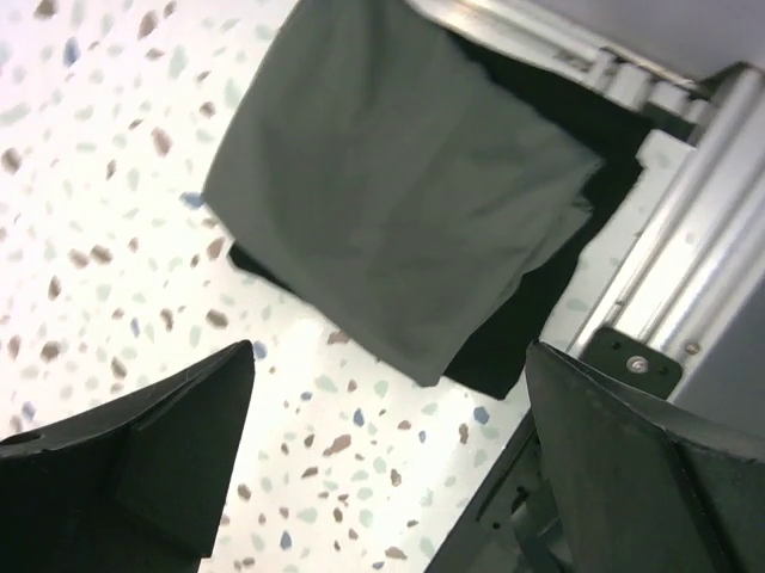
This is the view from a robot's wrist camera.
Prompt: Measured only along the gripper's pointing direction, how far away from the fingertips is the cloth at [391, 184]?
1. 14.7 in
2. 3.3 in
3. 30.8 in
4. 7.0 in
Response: 4

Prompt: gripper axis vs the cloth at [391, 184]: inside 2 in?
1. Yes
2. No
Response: 2

